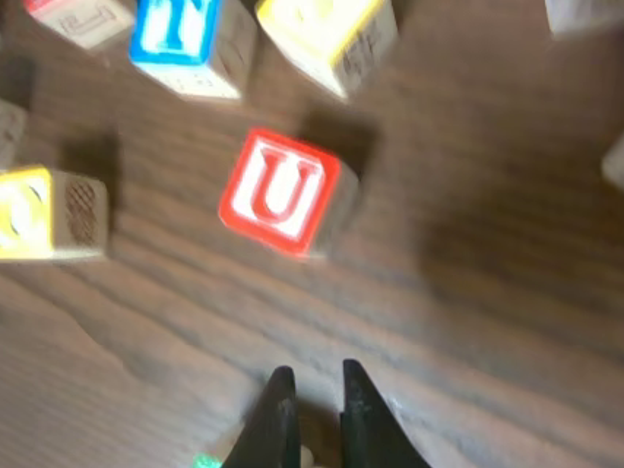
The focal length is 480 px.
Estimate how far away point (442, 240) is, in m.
0.153
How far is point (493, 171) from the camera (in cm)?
15.0
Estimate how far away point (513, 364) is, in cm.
14.4
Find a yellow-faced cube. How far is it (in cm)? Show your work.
Location: (44, 204)
Edges: (46, 168), (46, 259)
Size in the image = 259 − 168 = 91 px
True size ≈ 3.2 cm
Distance = focal length × true size / size in the image = 480 × 3.2 / 91 = 16.9 cm
